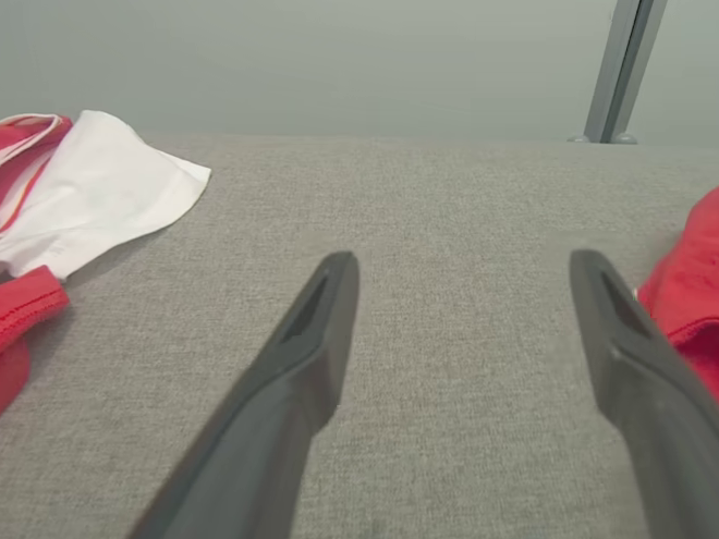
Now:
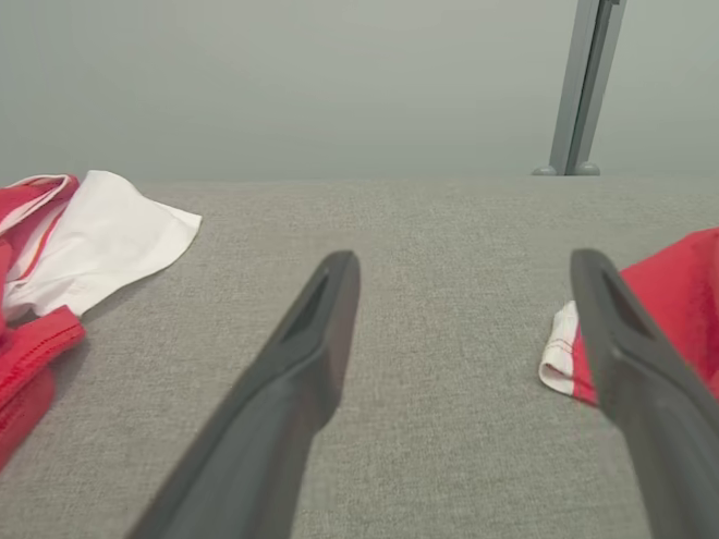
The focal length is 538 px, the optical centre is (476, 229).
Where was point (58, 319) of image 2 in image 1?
[33, 283]
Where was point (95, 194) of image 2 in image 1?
[89, 138]
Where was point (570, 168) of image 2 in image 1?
[606, 137]
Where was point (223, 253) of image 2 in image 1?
[235, 212]
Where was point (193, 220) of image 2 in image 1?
[201, 173]
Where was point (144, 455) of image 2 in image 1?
[133, 457]
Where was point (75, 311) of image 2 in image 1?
[57, 274]
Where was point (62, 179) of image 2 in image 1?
[52, 119]
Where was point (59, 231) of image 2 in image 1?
[45, 179]
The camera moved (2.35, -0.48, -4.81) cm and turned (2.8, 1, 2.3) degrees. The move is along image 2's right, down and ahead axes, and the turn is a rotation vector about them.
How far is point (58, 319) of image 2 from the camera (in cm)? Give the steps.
Same point in image 1: (33, 283)
Lens distortion: too large to triangulate
Estimated depth ~ 24.2 cm
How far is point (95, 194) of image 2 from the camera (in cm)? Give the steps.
Same point in image 1: (89, 138)
Lens distortion: too large to triangulate
Estimated depth ~ 32.7 cm
